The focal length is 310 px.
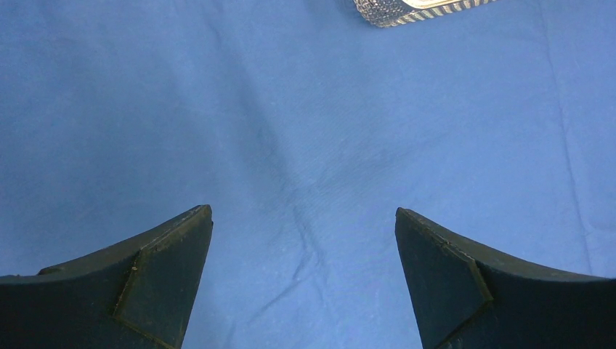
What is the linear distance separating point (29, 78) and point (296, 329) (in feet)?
0.932

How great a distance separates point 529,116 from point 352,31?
0.207 metres

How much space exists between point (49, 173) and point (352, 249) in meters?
0.247

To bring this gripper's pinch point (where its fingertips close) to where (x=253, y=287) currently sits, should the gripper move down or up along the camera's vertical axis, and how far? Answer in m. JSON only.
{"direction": "down", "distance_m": 0.077}

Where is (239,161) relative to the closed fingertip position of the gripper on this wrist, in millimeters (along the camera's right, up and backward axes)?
(-53, 31, -107)

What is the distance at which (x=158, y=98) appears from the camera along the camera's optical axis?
238 mm

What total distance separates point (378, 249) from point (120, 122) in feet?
0.790

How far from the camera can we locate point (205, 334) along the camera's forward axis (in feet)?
0.861

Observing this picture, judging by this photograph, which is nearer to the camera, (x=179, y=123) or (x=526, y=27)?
(x=179, y=123)

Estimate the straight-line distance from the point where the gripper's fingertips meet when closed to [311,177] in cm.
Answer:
12.4

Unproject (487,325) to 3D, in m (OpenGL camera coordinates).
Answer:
(0.043, -0.036, -0.075)

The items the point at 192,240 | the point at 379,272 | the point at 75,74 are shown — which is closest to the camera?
the point at 192,240

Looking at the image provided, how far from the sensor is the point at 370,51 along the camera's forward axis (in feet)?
0.903

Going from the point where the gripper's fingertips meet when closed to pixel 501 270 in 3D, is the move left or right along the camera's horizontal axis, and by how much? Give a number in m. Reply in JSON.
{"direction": "right", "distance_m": 0.048}

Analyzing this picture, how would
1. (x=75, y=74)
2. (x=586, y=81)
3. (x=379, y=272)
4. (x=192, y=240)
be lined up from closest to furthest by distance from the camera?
(x=192, y=240), (x=75, y=74), (x=379, y=272), (x=586, y=81)

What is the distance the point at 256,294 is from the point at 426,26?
28.4cm

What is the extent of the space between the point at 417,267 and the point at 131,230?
0.216m

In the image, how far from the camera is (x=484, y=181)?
0.315m

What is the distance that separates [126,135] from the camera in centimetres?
23.5

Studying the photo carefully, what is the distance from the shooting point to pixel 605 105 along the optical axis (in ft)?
1.131

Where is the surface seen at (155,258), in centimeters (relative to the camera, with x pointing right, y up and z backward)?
(-4.7, -2.5, -9.6)

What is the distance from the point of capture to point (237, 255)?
0.862ft

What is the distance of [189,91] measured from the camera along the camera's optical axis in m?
0.243

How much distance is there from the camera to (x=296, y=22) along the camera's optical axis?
0.258 meters

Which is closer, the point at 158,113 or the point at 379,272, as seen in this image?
the point at 158,113

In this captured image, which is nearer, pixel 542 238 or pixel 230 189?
pixel 230 189

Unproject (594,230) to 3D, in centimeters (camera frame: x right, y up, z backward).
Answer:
(33.0, -6.1, -35.7)
